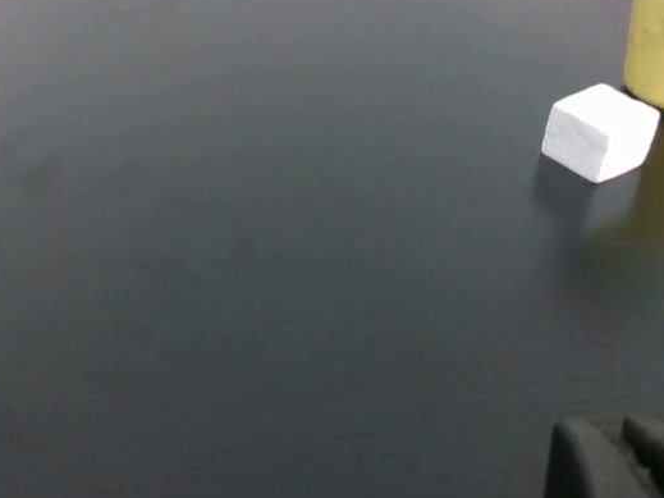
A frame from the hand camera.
Work out how far pixel (434, 362) is from the camera's viewpoint. Estimated at 25.7 cm.
Work out how far pixel (239, 77) is from pixel (411, 238). It comes to 17.2 cm.
Depth ordering question: pixel (292, 19) in front of pixel (239, 77) relative to the camera? No
